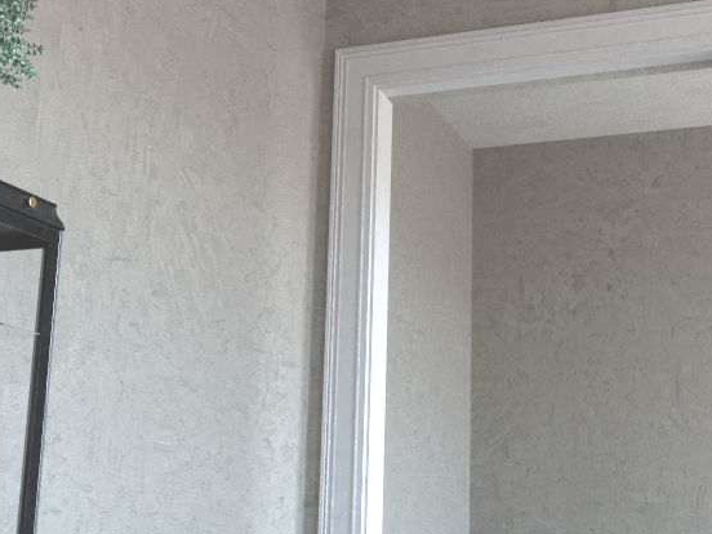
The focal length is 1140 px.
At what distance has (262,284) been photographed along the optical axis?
463 centimetres

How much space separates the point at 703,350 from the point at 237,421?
3.38 m

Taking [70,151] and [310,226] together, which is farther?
[310,226]

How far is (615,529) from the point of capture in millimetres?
6605

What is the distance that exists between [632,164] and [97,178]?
4273 millimetres

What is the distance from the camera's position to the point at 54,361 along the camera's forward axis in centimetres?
339

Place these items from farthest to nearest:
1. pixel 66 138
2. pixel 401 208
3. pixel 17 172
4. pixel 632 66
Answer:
pixel 401 208 → pixel 632 66 → pixel 66 138 → pixel 17 172

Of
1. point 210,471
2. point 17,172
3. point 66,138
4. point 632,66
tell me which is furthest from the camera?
point 632,66

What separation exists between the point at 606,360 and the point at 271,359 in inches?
113

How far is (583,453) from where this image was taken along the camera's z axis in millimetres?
6781

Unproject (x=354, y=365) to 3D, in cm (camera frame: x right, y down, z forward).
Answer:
(-1, 42, 490)

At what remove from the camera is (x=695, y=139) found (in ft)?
22.8

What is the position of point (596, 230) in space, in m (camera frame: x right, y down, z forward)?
(1.50, -0.23, 7.06)

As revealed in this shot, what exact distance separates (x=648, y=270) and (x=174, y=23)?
12.4 feet

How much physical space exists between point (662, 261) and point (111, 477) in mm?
4234

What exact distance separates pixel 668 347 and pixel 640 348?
169 millimetres

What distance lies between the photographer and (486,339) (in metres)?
7.18

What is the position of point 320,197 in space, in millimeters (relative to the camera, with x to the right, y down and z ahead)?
(-157, -310, 5172)

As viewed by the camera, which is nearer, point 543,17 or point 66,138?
point 66,138

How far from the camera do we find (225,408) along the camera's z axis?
429cm

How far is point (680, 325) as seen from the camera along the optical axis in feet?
22.1

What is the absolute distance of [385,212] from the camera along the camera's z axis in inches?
203

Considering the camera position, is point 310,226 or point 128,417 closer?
point 128,417
